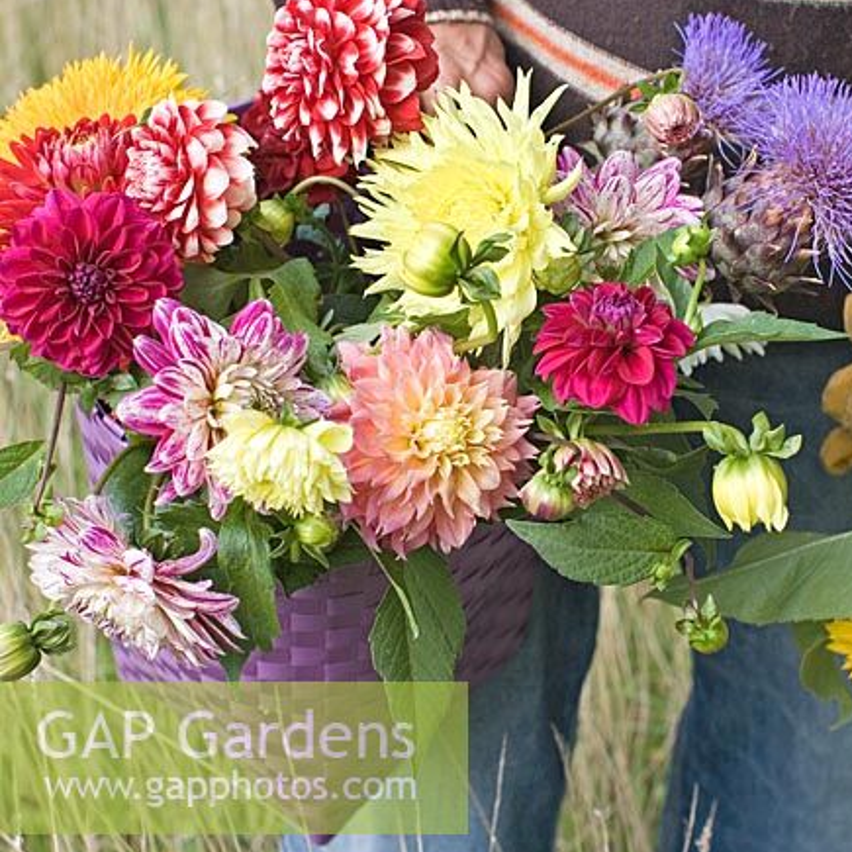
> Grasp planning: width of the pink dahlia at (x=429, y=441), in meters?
Just about 0.11 m.
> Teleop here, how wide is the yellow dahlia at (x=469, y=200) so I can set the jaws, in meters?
Probably around 0.14 m.
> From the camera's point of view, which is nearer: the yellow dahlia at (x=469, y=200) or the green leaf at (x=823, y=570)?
It looks like the yellow dahlia is nearer.
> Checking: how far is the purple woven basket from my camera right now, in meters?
Looks like 1.50 m.
